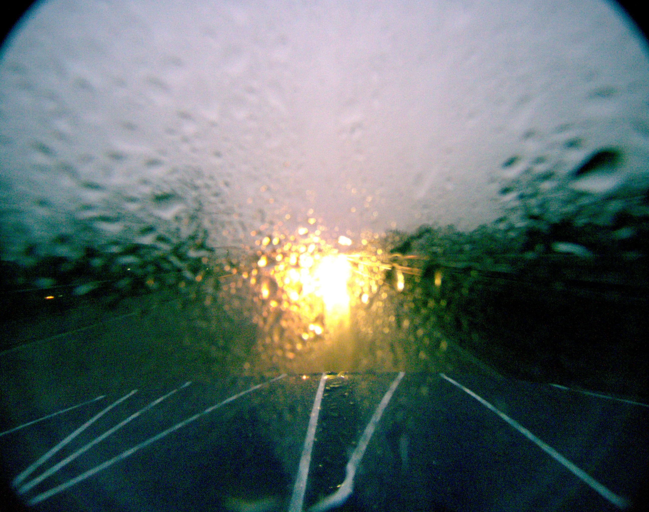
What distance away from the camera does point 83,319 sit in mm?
6805

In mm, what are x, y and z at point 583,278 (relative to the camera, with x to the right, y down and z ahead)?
(3919, 297, 3465)

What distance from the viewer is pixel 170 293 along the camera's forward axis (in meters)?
11.3

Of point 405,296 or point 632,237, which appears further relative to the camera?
point 632,237

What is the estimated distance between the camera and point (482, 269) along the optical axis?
599cm

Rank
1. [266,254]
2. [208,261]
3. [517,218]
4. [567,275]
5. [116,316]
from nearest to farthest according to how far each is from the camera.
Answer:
1. [567,275]
2. [116,316]
3. [208,261]
4. [517,218]
5. [266,254]

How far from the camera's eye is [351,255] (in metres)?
45.4

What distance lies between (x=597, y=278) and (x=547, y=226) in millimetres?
26225

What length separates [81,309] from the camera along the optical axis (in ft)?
27.3

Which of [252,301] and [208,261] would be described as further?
[208,261]

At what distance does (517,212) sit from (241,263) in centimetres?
3223

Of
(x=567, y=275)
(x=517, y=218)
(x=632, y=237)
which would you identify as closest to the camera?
(x=567, y=275)

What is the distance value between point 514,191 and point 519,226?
370 cm

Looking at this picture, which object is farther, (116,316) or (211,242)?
(211,242)

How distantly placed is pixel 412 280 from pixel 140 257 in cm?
2065

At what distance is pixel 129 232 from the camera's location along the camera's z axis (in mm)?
16960

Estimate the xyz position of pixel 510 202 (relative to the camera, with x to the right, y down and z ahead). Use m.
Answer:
(19.47, -5.96, 24.06)

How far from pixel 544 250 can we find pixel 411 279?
20.4 m

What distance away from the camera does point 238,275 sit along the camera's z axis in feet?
70.0

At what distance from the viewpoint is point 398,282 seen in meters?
11.7

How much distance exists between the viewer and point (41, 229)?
57.3 ft

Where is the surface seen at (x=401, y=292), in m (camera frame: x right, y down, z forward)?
(2.97, 1.34, 8.90)

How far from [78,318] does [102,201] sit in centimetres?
1406
